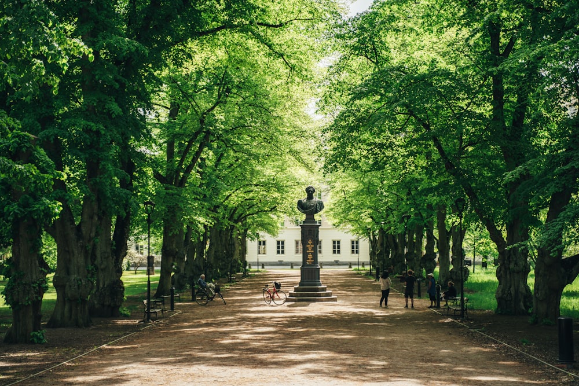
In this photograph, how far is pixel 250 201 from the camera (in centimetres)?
4534

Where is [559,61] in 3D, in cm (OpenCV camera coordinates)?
(627, -306, 1439)

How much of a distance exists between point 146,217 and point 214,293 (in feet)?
16.9

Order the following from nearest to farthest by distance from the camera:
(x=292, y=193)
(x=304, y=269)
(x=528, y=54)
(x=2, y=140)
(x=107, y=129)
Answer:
(x=2, y=140)
(x=528, y=54)
(x=107, y=129)
(x=304, y=269)
(x=292, y=193)

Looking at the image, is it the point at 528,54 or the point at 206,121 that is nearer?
the point at 528,54

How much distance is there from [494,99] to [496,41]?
1903mm

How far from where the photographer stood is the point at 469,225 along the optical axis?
25.0 metres

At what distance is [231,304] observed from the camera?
27.2m

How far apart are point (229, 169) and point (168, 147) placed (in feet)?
22.6

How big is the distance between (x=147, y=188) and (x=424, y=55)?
1135 cm

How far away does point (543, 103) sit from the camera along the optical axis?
49.3ft

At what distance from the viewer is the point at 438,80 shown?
19.2 metres

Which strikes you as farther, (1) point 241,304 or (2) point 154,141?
(1) point 241,304

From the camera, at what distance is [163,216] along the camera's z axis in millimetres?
25281

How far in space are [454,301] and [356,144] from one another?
823 cm

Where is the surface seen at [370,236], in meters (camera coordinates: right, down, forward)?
(8.24, 4.49, 63.09)

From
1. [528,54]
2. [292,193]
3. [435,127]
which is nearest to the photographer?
[528,54]

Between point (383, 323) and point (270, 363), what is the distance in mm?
8273

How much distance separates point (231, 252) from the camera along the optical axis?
50.8m

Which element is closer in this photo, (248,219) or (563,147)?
(563,147)

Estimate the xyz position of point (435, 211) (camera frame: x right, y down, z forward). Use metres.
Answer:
(7.79, 0.99, 32.97)

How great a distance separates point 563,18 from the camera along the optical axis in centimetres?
1571

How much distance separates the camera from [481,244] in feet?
172
